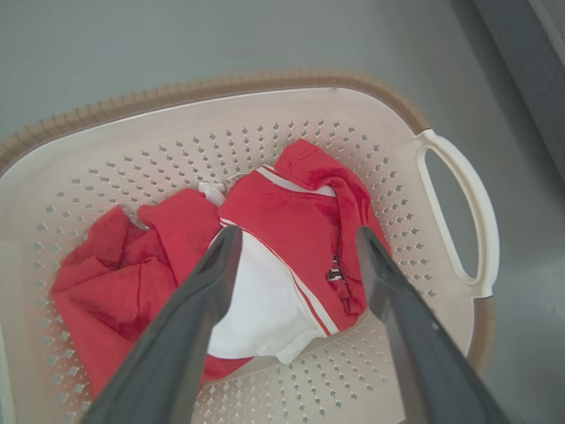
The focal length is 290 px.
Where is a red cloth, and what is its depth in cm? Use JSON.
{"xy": [123, 271], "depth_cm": 21.9}
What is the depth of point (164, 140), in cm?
20.7
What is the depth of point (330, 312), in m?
0.269
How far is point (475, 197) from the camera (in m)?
0.182
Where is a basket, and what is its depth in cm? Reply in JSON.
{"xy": [113, 153], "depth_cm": 19.6}
